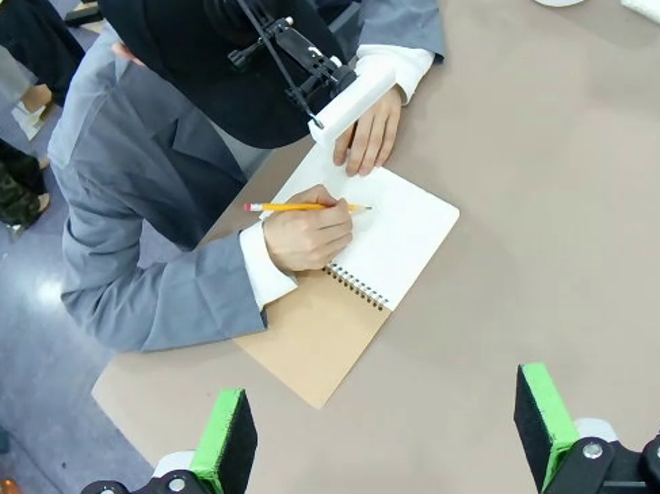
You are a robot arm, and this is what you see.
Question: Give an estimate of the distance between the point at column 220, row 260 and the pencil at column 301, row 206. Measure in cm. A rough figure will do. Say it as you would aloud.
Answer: eleven centimetres

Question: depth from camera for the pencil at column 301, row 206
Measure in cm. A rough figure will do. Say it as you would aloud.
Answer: fifty-three centimetres

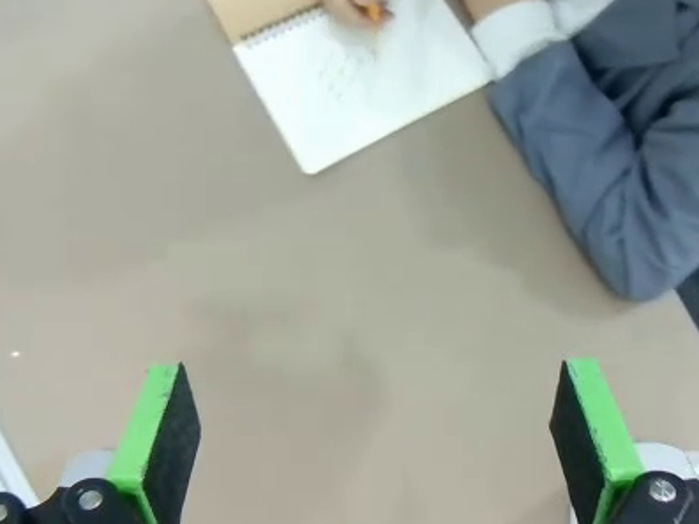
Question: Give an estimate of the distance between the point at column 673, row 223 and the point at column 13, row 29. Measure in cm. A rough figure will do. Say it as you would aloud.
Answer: sixty-three centimetres

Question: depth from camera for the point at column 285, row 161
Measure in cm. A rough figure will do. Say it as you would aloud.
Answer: fifty-five centimetres

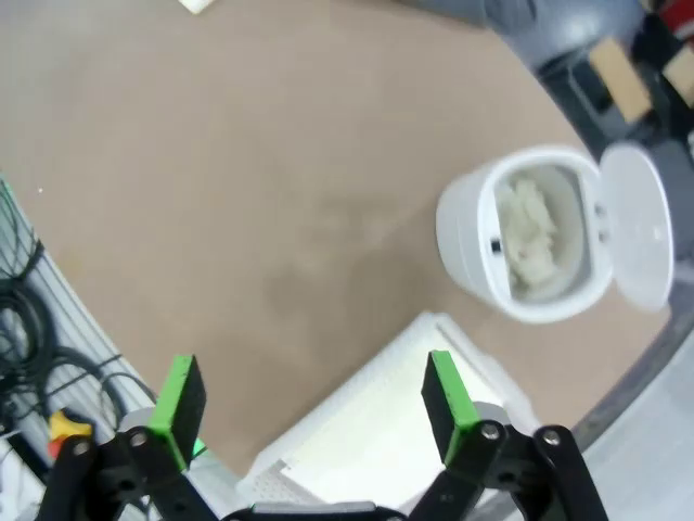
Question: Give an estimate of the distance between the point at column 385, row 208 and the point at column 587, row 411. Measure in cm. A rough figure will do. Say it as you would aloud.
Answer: thirty-nine centimetres

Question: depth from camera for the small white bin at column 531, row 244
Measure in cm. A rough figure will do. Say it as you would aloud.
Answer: thirty-seven centimetres

